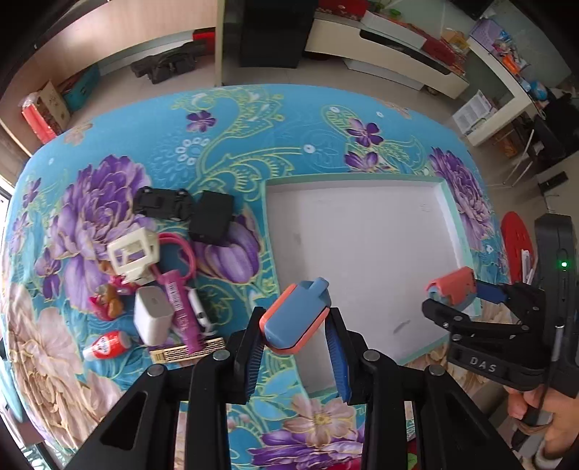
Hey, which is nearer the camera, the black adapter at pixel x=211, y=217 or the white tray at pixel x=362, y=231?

The black adapter.

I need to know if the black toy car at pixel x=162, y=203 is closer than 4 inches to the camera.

No.

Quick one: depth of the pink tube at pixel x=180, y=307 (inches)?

7.1 inches.

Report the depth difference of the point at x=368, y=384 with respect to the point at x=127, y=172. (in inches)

-6.0 inches.

